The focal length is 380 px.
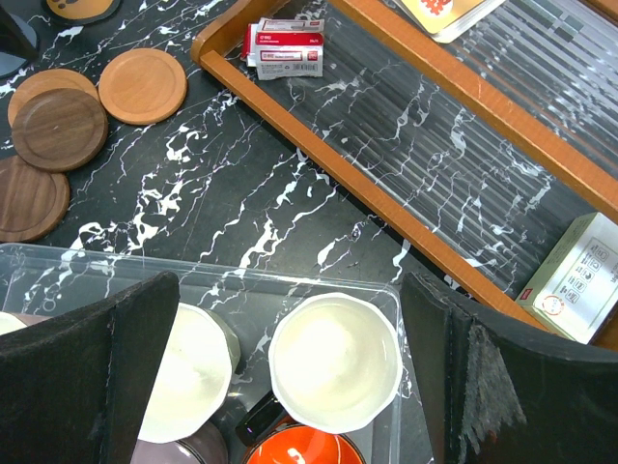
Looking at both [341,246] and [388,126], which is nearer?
[341,246]

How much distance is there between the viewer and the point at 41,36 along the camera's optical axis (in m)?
0.410

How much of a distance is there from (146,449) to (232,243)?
7.17 inches

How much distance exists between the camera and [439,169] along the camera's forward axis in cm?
39.3

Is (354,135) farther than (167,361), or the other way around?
(354,135)

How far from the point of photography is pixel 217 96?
402 millimetres

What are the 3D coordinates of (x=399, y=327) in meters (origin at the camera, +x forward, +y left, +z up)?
(0.350, -0.082, -0.084)

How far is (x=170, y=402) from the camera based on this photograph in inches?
9.20

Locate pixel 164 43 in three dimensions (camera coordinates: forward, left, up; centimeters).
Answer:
(41.4, 16.0, 21.1)

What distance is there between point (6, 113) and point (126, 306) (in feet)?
1.348

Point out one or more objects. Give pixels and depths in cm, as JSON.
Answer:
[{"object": "white cup", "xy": [335, 362], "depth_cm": 25.2}]

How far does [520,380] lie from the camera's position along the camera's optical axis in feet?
0.230

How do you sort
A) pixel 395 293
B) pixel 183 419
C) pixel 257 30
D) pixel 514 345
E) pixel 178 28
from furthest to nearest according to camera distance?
pixel 178 28 > pixel 257 30 > pixel 395 293 > pixel 183 419 > pixel 514 345

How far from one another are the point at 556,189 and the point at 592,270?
10.2cm

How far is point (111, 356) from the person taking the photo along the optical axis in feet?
0.313

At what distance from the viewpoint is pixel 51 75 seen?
390 millimetres

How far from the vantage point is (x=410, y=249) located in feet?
1.219

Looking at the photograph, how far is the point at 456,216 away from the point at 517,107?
6.35 inches
